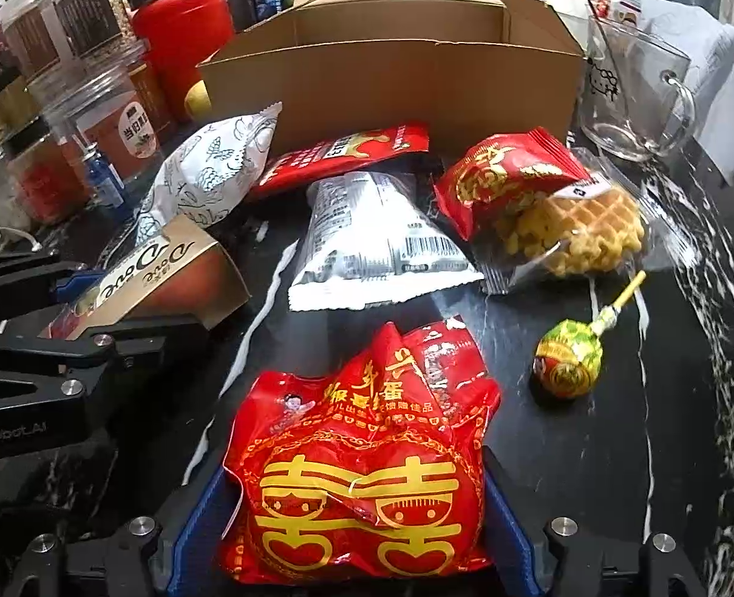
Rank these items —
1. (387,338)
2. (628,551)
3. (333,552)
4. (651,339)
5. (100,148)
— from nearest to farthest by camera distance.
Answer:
1. (628,551)
2. (333,552)
3. (387,338)
4. (651,339)
5. (100,148)

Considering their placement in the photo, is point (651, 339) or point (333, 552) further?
point (651, 339)

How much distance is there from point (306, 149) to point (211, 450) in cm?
18.0

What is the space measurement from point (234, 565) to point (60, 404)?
70 millimetres

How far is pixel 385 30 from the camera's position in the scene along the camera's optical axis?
346 mm

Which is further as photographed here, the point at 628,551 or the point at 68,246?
the point at 68,246

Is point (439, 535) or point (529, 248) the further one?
point (529, 248)

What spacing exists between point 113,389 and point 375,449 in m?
0.094

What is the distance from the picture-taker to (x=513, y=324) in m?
0.153

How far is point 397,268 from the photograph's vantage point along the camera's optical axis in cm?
13.0

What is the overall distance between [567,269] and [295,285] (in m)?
0.119

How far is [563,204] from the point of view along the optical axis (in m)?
0.159

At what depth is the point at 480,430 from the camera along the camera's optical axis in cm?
10.1

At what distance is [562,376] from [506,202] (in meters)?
0.076

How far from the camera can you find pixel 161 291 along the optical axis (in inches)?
5.03

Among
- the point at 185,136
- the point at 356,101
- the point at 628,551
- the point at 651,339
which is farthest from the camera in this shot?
the point at 185,136

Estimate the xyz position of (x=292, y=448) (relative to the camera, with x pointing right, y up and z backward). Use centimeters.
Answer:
(-2.0, -4.1, -9.6)

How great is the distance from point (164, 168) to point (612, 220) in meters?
0.243

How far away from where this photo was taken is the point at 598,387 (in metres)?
0.131

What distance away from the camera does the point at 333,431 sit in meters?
0.101

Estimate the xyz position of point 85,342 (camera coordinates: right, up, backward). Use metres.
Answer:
(-0.093, -0.011, -0.098)

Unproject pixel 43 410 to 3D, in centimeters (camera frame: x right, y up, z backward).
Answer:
(-8.7, -2.6, -6.9)

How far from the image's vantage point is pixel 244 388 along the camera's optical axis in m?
0.146
